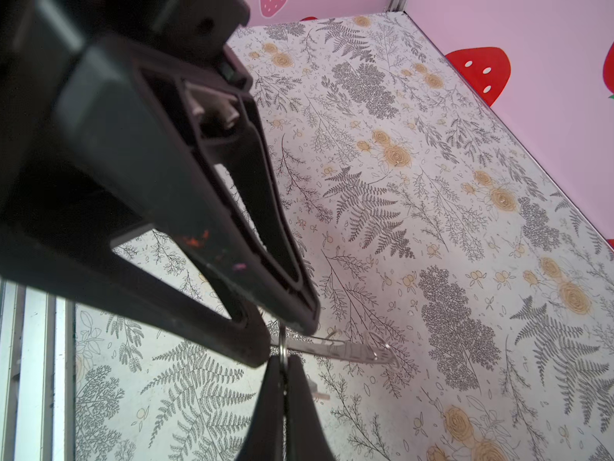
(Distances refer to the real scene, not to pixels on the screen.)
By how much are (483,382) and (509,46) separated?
1.769 feet

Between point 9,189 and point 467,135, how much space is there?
0.573 meters

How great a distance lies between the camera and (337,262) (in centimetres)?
33.9

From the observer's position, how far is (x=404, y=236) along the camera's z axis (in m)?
0.372

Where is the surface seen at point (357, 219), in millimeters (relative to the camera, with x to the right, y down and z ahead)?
(68, -14, 371)

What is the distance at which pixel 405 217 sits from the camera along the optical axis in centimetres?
38.6

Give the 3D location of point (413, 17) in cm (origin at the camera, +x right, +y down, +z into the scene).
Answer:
(25.7, -48.7, 64.6)

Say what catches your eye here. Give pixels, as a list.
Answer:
- slim silvery key (344, 350)
- ring (282, 347)

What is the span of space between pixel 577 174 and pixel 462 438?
0.443m

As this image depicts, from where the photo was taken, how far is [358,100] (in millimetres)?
476

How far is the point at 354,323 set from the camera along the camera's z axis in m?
0.311

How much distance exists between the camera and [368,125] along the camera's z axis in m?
0.453

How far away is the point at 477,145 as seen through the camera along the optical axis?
0.473 metres

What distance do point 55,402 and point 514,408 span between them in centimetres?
47.0

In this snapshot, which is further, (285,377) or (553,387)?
(553,387)

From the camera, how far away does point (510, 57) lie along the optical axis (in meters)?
0.503

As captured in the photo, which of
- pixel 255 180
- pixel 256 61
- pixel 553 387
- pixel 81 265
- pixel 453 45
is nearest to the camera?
pixel 81 265

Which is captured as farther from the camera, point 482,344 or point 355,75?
point 355,75
